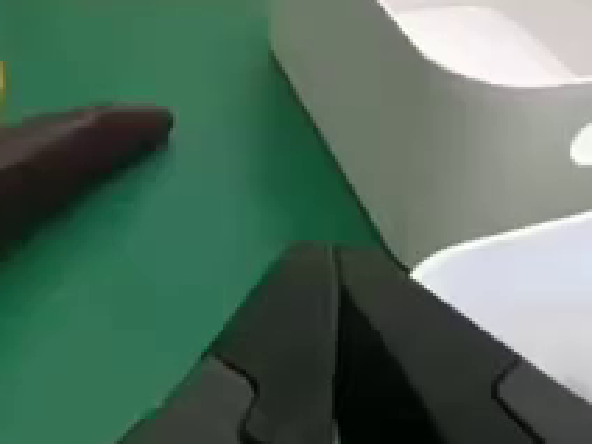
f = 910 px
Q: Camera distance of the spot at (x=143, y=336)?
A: ~26.0 centimetres.
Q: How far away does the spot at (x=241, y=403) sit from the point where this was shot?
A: ~6.9 centimetres.
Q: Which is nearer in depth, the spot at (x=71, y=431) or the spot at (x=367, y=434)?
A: The spot at (x=367, y=434).
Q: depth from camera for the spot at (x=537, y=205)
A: ~26.5 centimetres.
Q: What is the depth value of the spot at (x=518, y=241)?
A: ~17.9 centimetres.
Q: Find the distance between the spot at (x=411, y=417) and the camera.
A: ~7.4 centimetres.
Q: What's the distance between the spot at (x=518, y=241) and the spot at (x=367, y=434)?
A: ~10.0 centimetres.
